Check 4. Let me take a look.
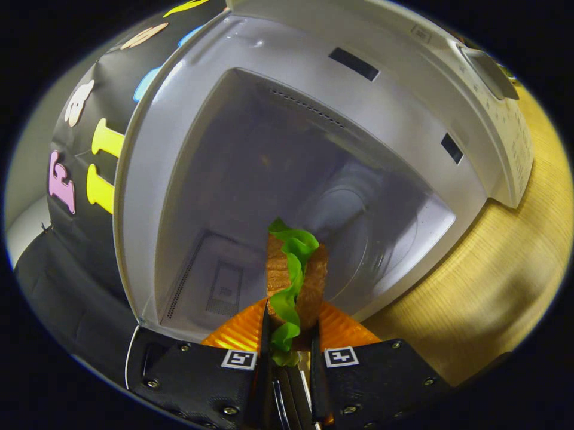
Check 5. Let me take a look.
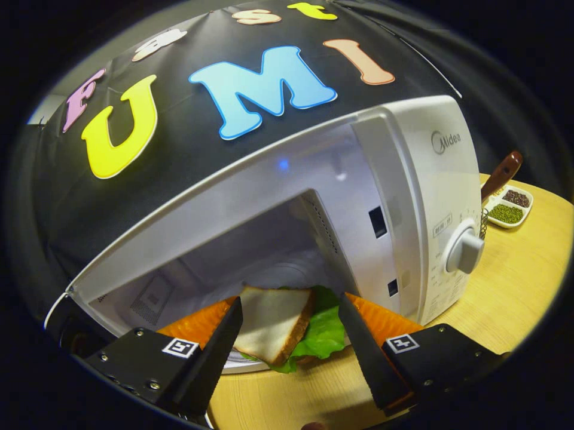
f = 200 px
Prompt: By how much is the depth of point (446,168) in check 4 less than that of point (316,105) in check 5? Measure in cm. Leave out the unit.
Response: 33.7

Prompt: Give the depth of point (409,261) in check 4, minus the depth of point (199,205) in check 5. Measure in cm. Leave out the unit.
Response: 4.1

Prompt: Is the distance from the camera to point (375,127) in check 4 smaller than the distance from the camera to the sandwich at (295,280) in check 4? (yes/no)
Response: yes

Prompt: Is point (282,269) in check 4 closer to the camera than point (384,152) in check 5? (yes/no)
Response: no

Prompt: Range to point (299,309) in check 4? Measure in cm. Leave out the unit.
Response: 9.8

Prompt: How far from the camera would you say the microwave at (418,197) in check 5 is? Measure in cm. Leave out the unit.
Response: 7.7

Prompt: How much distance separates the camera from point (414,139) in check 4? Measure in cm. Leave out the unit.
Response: 7.3

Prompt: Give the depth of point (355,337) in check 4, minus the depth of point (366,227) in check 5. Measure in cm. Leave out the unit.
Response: -3.1

